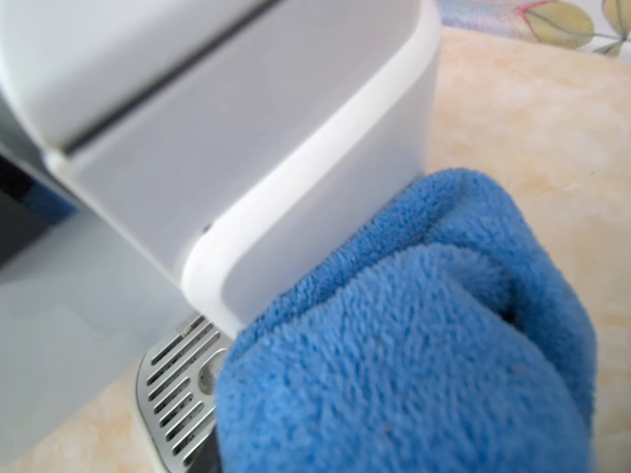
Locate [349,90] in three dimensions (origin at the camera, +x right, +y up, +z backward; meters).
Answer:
(0.006, 0.025, -0.063)

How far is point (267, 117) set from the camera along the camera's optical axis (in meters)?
0.055

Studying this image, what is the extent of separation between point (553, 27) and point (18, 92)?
462mm

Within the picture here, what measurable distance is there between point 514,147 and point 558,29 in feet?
0.534

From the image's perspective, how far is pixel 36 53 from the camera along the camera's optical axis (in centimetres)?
3.6

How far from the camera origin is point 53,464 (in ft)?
0.772

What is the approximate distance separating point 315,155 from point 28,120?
0.135 feet

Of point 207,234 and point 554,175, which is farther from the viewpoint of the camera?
point 554,175

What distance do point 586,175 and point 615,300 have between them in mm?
94

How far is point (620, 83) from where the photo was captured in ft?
1.005

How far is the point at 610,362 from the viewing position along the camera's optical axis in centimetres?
21.1

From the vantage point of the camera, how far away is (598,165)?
0.273m

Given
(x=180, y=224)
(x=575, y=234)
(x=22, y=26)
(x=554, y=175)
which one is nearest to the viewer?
(x=22, y=26)

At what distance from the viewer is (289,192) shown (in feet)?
0.202

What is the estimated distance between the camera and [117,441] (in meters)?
0.235

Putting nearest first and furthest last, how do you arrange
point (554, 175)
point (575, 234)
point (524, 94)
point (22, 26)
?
point (22, 26)
point (575, 234)
point (554, 175)
point (524, 94)

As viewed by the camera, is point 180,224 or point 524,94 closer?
point 180,224

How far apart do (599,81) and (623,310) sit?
20.0 centimetres

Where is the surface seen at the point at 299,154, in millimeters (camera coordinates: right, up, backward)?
(-3, 14, -63)

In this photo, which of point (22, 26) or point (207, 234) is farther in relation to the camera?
point (207, 234)

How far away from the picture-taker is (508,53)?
0.348m

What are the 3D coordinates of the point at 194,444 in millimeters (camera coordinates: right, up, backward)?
(-72, -114, -202)

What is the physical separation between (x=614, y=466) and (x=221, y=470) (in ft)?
0.739
